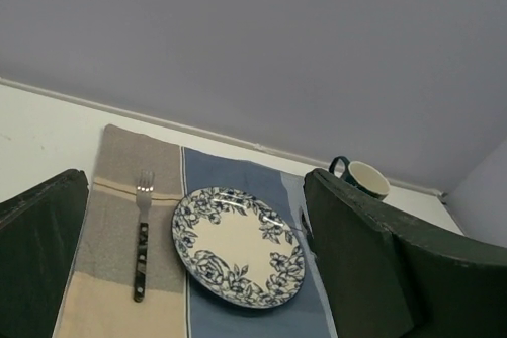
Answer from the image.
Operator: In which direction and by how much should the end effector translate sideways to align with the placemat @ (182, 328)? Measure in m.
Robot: My estimate is 0.028 metres to the left.
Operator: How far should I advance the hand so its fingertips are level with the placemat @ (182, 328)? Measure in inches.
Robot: 1.2 inches more.
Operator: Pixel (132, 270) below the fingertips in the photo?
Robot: Yes.
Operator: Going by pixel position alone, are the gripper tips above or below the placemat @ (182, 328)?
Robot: The gripper tips appear above the placemat @ (182, 328) in the image.
